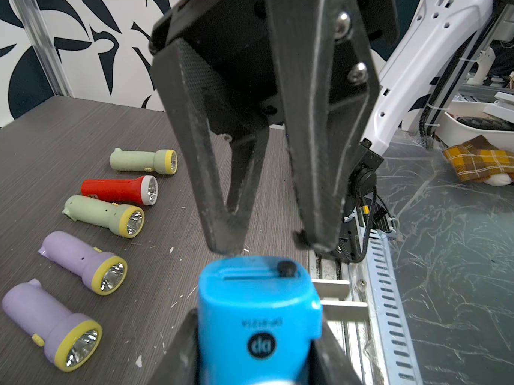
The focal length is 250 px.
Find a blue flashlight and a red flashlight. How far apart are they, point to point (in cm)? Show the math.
Blue flashlight: at (256, 316), depth ~ 6.7 cm
Red flashlight: at (120, 190), depth ~ 41.5 cm
Difference in the image plane ~ 21.6 cm
Depth difference = 41.5 - 6.7 = 34.8 cm
Total distance = sqrt(difference in the image plane**2 + depth difference**2) = sqrt(21.6**2 + 34.8**2) = 41.0 cm
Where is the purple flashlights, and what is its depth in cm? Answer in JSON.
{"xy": [84, 262], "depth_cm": 32.3}
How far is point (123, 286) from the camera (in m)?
0.34
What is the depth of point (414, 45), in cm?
31.4
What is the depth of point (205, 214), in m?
0.09
